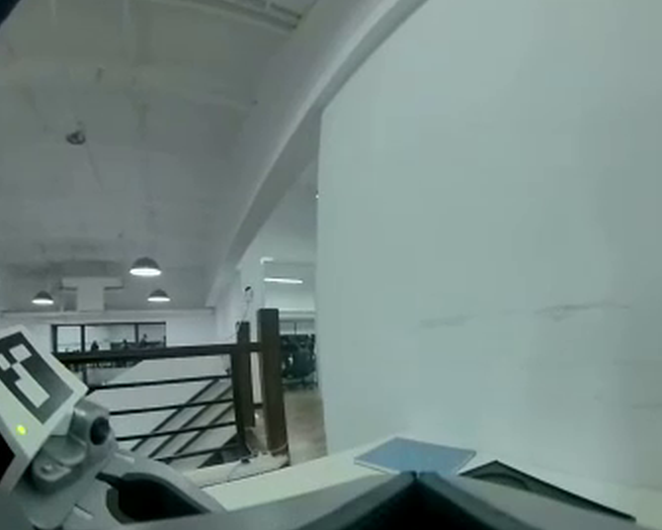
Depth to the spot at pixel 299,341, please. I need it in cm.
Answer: 518.6 cm
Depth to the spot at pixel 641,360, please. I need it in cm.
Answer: 25.3 cm
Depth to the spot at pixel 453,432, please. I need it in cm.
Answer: 55.1 cm
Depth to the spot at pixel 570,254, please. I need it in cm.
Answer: 38.3 cm
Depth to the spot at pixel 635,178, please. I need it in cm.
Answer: 29.7 cm
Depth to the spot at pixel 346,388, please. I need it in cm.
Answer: 99.3 cm
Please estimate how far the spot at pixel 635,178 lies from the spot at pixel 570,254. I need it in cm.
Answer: 16.0 cm
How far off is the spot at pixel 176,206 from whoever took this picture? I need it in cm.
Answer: 550.9 cm
